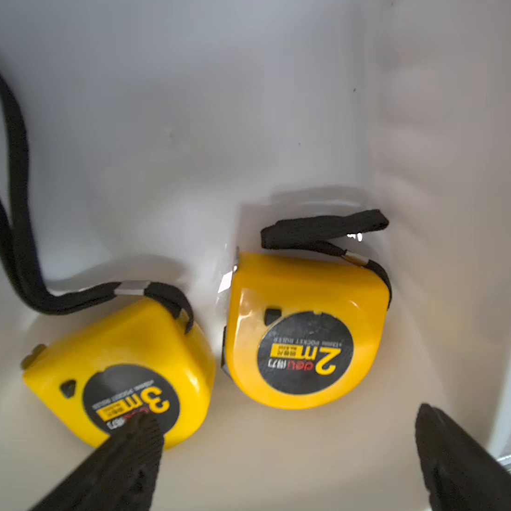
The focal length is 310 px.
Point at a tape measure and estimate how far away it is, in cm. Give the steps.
Pixel: (308, 309)
Opposite edges: (306, 218), (306, 407)
Span in the image = 407 − 218 = 189 px
True span ≈ 6.9 cm
Depth = focal length × true span / span in the image = 310 × 6.9 / 189 = 11.3 cm
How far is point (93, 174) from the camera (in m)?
0.10
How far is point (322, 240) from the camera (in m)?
0.12
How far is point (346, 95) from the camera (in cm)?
10.5
